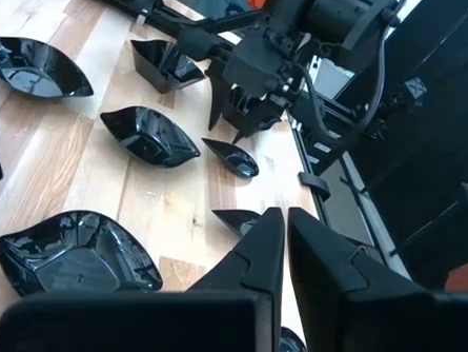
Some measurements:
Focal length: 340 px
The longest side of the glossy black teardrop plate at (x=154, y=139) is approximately 87 millimetres.
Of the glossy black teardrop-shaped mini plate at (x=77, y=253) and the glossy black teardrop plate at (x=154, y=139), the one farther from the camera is the glossy black teardrop plate.
